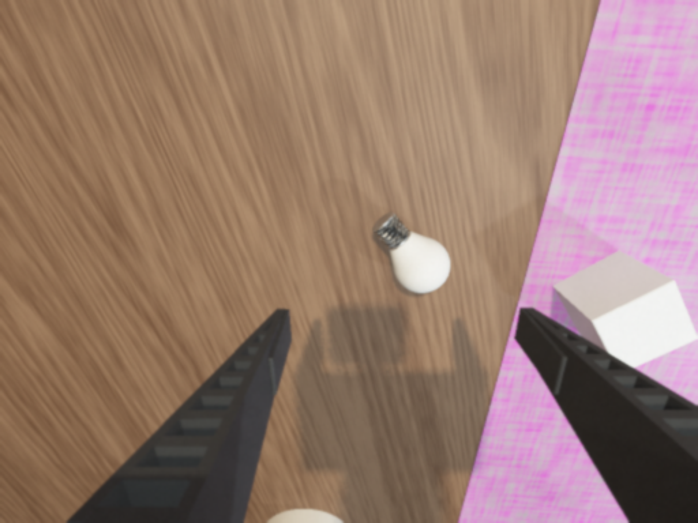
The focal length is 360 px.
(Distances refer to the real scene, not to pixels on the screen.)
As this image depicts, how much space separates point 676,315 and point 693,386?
5.04 inches

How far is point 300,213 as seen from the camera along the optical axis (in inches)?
9.01

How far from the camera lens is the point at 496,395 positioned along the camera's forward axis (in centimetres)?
28.2

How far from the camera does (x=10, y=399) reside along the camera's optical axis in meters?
0.296

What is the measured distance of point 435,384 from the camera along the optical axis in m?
0.281

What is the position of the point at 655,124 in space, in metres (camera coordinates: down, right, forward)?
(-0.077, 0.173, 0.203)

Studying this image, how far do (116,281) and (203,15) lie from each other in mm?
178

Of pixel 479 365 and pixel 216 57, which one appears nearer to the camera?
pixel 216 57

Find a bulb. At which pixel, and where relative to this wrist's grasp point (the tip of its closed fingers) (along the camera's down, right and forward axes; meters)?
[413,255], offset (-0.028, 0.016, 0.064)

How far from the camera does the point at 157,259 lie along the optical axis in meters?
0.244

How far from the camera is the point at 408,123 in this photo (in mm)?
207

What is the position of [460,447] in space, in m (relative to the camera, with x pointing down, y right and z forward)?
(0.158, 0.095, 0.307)

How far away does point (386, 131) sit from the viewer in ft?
0.685

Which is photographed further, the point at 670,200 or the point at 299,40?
the point at 670,200

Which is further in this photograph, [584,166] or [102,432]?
[102,432]

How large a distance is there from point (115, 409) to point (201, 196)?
20.4cm

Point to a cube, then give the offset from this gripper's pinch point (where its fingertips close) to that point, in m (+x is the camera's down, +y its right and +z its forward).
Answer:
[626, 308], offset (0.001, 0.132, 0.056)

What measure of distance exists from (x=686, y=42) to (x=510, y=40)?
9.1 cm

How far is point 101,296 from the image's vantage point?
0.256 meters
